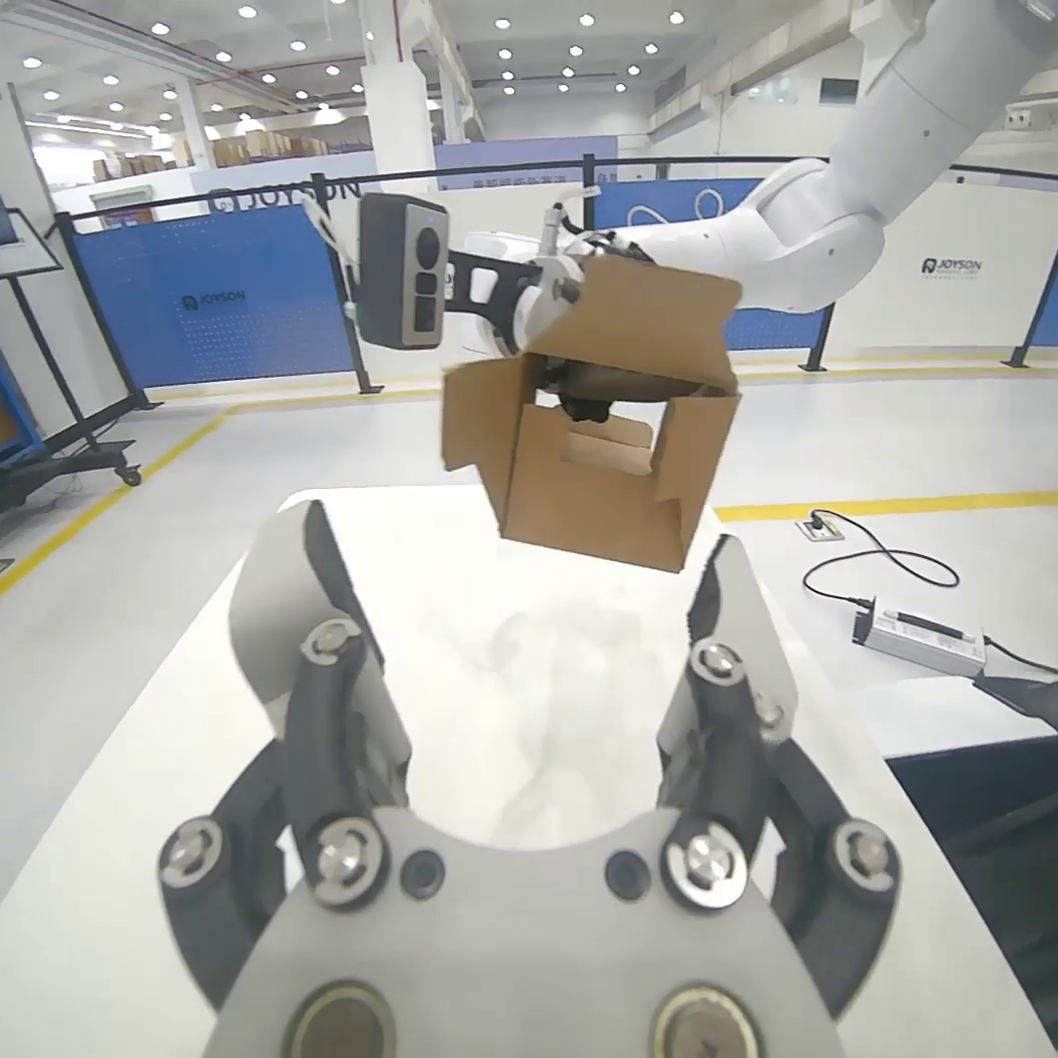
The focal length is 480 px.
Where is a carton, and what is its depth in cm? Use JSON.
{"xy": [600, 473], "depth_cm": 19.4}
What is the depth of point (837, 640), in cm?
122.3
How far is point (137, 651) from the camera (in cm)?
125.3
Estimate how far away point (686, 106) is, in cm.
461.1
